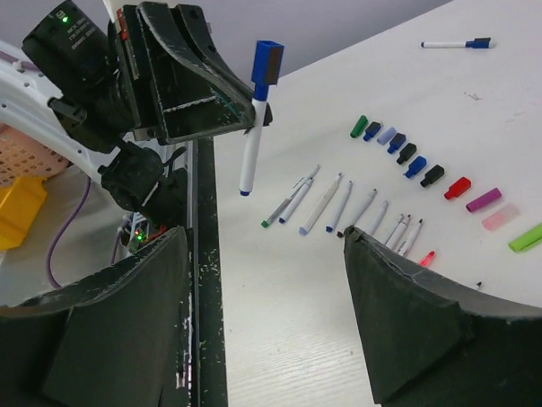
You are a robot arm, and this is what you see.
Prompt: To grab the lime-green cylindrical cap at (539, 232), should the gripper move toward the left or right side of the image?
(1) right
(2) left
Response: (1) right

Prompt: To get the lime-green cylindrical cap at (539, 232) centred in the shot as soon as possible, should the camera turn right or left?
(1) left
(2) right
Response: (2) right

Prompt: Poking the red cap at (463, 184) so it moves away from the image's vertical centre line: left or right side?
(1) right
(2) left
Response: (2) left

